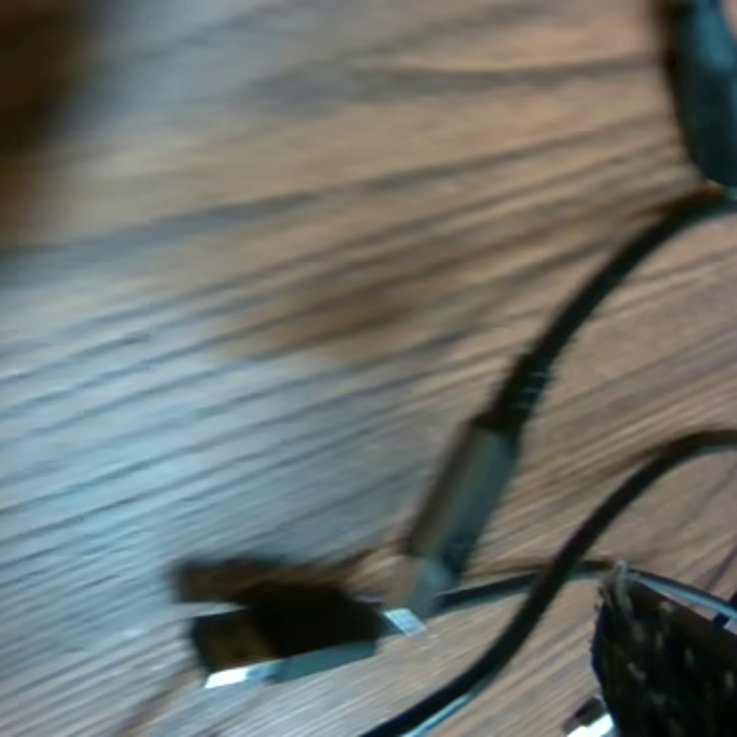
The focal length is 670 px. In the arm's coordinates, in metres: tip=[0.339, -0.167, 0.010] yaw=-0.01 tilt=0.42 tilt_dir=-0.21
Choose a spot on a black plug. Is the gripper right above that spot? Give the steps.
Black plug: pixel (719, 93)
Going straight down, the gripper lands at: (226, 510)
Offset right in the picture ≈ 0.078 m
Offset up in the picture ≈ 0.064 m
Picture right, in the arm's axes = (cos(yaw), sin(yaw)) = (cos(-0.01), sin(-0.01)) = (1.000, -0.010)
Picture up, in the arm's axes = (-sin(yaw), cos(yaw)) = (0.010, 1.000)
Move = offset right · picture right + offset up · picture up = 0.078 · (1.000, -0.010) + 0.064 · (0.010, 1.000) = (0.079, 0.063) m
Goal = tip + move = (0.339, -0.167) + (0.079, 0.063) = (0.418, -0.104) m
Distance to move = √(0.079² + 0.063²) = 0.101 m
Lined up (within 0.02 m)? 0.101 ≥ 0.02, so no
